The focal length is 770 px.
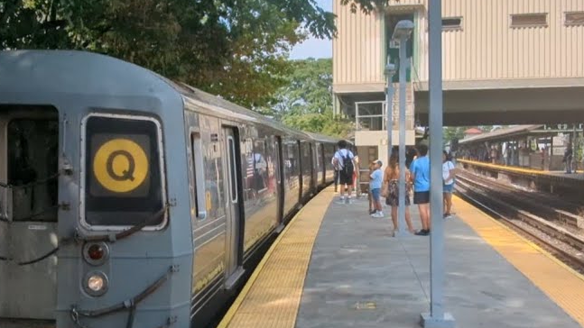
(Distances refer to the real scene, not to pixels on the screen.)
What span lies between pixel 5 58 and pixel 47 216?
127cm

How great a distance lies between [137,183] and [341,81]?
2095 cm

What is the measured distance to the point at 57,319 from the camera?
18.0ft

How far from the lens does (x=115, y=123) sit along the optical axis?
573cm

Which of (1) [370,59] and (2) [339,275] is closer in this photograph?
(2) [339,275]

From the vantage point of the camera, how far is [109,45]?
1274 centimetres

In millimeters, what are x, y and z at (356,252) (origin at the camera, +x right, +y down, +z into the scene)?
(1000, 1395, 11982)

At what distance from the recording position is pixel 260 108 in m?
25.9

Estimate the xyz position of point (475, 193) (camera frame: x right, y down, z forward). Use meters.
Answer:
(9.55, 1.54, 40.16)

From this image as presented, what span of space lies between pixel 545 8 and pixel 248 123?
672 inches

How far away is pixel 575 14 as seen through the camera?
2436 centimetres

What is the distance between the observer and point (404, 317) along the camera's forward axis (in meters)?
7.60

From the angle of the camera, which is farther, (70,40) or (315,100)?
(315,100)

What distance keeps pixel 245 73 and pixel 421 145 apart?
674 cm

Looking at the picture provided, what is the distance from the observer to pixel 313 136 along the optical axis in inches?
1145

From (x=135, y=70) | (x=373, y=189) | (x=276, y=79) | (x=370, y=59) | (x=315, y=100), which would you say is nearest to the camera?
(x=135, y=70)

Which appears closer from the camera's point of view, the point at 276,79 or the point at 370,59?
the point at 276,79

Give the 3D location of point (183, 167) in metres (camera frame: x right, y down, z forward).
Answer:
(-0.85, 0.03, 5.96)

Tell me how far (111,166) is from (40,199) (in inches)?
30.2

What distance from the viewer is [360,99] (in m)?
29.1

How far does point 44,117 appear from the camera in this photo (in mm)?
6030

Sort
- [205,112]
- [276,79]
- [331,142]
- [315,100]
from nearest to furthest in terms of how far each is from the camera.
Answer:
[205,112] → [276,79] → [331,142] → [315,100]

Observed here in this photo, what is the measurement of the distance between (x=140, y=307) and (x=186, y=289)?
440 mm
